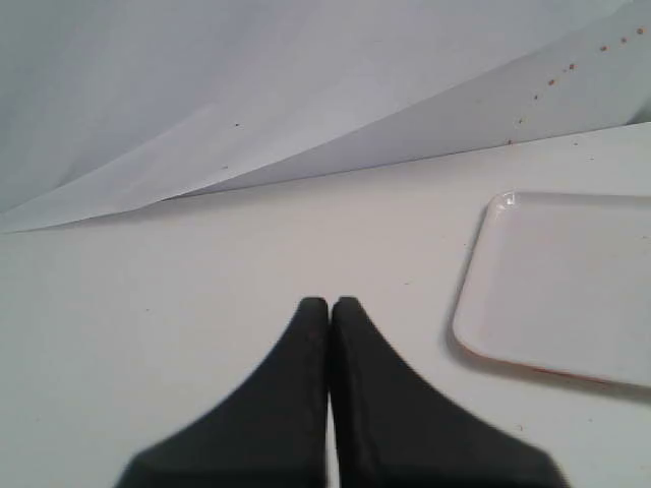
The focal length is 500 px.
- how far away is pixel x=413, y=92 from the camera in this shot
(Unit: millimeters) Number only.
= 583
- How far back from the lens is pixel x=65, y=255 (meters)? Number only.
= 0.621
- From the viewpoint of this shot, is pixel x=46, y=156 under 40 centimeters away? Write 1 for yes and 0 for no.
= 0
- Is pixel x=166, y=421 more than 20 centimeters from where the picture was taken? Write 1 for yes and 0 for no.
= 1
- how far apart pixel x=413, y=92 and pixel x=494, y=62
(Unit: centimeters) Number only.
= 9.2
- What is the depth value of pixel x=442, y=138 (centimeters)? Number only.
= 65.9
